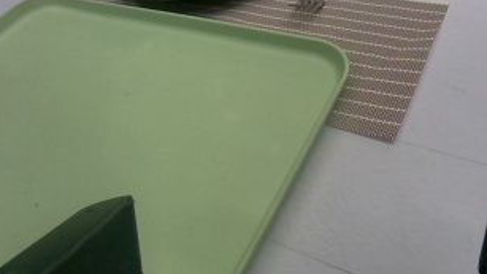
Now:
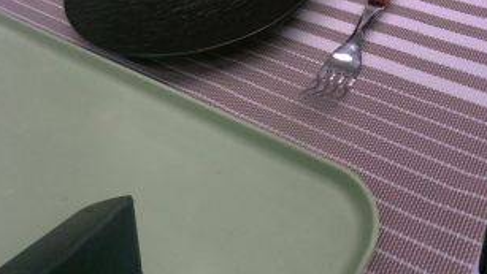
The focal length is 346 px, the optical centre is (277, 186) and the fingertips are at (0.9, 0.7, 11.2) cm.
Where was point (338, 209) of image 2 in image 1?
[322, 69]
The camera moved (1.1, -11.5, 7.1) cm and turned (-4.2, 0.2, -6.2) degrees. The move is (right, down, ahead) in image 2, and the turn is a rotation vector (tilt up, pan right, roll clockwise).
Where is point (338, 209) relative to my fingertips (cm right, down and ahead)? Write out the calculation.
Match in image 1: (322, 69)
Lens distortion: small
Corrected for the turn = (322, 69) rotated by (4.2, -0.2, 6.2) degrees = (336, 46)
Parallax in y = 46 - 209 = -163 px
Pixels from centre = 46 - 186 = -140 px
Depth = (focal length · move down - pixels from centre · move ahead) / parallax = (346 · (-11.5) - (-140) · 7.1) / (-163) = (-3979 - (-994)) / (-163) = -2985 / (-163) = 18.3 cm
Right of the camera = (x - centre x) · depth / focal length = (338 - 277) · 18.3 / 346 = 3.2 cm
Down from the camera = (y - centre y) · depth / focal length = (209 - 186) · 18.3 / 346 = 1.2 cm
Offset = (right, down, depth) - fingertips = (3.2, 1.2, 18.3) - (0.9, 0.7, 11.2) = (2.3, 0.5, 7.1) cm
If I closed now, would that point be between the fingertips? no
